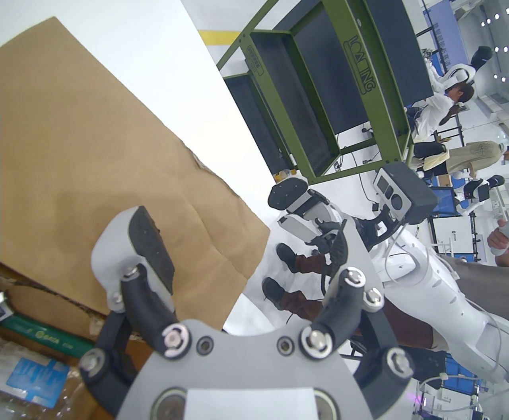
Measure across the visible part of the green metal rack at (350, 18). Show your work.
Real span ~ 60.0 cm
Opposite edges: (262, 107), (388, 59)
Span in pixels = sqrt((388 - 262)**2 + (107 - 59)**2) = 135 px
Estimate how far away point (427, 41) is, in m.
2.968
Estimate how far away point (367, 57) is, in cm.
52.4
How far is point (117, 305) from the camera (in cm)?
7.4
